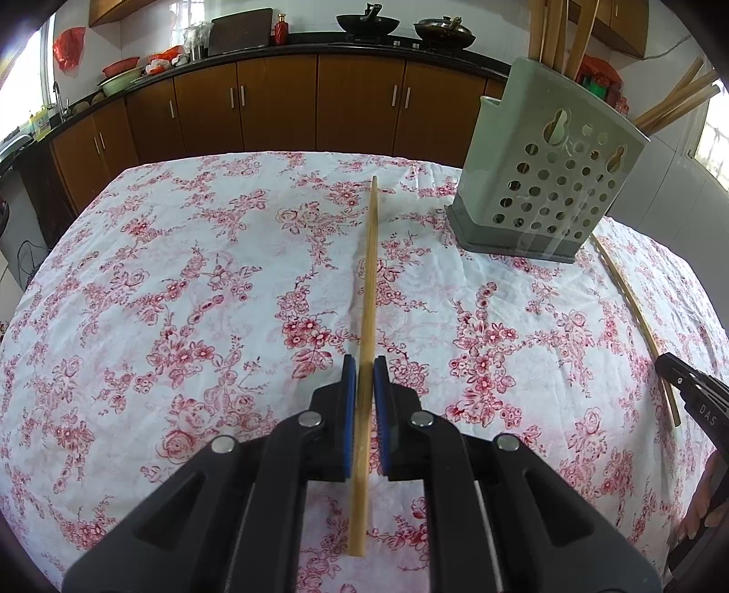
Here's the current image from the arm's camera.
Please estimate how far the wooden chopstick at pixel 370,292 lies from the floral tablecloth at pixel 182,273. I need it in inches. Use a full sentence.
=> The wooden chopstick at pixel 370,292 and the floral tablecloth at pixel 182,273 sit about 4.9 in from each other.
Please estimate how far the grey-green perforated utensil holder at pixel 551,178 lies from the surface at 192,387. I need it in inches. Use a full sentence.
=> The grey-green perforated utensil holder at pixel 551,178 and the surface at 192,387 sit about 9.6 in from each other.
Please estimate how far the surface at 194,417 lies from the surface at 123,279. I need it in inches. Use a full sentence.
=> The surface at 194,417 and the surface at 123,279 sit about 4.9 in from each other.
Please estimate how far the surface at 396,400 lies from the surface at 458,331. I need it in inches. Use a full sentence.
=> The surface at 396,400 and the surface at 458,331 sit about 3.0 in from each other.
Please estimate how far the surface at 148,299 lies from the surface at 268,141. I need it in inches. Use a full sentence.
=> The surface at 148,299 and the surface at 268,141 sit about 52.3 in from each other.
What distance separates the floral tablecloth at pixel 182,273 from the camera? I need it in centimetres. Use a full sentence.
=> From the lens, the floral tablecloth at pixel 182,273 is about 15.6 cm away.
